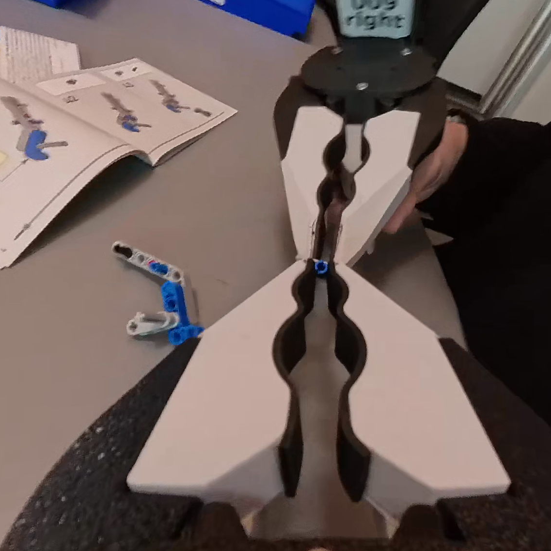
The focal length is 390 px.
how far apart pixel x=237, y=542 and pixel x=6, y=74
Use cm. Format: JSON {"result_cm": 36}
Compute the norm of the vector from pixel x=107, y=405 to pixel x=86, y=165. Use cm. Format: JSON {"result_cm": 14}
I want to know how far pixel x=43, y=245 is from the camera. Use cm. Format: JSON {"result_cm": 22}
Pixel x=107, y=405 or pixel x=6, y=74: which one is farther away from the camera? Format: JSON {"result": "pixel x=6, y=74"}
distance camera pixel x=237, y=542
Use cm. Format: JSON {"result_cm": 5}
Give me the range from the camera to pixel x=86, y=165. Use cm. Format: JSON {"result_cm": 24}
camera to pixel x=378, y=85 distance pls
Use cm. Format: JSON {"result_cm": 21}
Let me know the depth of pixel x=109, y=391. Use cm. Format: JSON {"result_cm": 18}
